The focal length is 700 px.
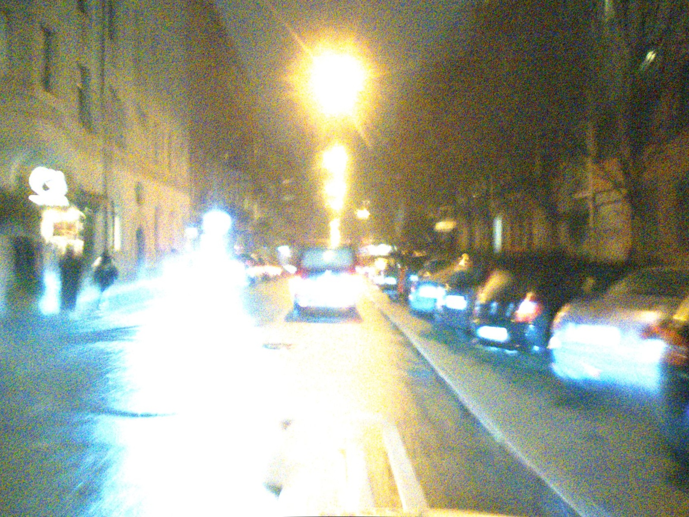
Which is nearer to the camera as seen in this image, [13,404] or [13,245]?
[13,404]

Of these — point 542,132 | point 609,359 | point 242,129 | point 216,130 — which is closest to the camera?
point 609,359

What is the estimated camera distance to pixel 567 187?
35239mm

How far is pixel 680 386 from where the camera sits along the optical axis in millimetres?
4550

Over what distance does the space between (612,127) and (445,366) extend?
10.8 meters

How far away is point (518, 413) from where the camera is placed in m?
7.43

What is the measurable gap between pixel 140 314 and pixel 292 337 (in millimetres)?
5979

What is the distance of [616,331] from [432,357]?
5132mm

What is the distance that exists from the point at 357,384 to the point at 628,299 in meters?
3.44

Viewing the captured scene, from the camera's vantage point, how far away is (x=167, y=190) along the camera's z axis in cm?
3387

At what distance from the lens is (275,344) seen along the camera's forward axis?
12.4 meters

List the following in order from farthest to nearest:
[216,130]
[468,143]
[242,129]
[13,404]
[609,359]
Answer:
1. [242,129]
2. [216,130]
3. [468,143]
4. [13,404]
5. [609,359]

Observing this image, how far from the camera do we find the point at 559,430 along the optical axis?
21.5ft

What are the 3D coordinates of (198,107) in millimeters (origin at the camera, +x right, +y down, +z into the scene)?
(-8837, -8724, 42041)

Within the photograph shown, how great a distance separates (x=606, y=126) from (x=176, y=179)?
76.0 ft

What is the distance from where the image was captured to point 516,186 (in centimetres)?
2752

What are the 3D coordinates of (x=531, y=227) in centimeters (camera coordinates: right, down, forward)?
(1112, -175, 4151)

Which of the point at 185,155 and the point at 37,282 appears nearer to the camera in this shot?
the point at 37,282

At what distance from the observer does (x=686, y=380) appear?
4.56 m

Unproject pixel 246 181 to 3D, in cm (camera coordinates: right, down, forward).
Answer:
(-908, -685, 6450)

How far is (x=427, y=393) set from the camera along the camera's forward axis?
8.58m

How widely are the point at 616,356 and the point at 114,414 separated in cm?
507

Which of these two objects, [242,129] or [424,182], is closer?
[424,182]
